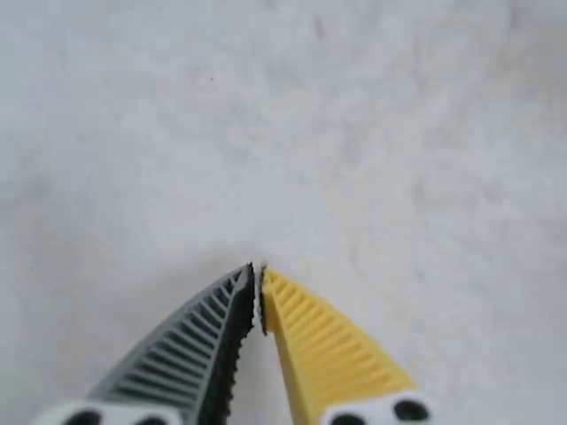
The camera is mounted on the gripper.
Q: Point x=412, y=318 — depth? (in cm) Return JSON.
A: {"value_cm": 13.7}
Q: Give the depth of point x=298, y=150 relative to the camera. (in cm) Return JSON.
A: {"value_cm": 15.1}
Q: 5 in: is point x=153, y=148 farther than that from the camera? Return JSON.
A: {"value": true}
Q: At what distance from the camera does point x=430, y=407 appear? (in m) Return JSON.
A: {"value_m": 0.076}
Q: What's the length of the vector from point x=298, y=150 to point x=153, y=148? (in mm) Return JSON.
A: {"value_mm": 59}
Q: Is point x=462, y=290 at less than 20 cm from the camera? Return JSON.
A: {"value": true}
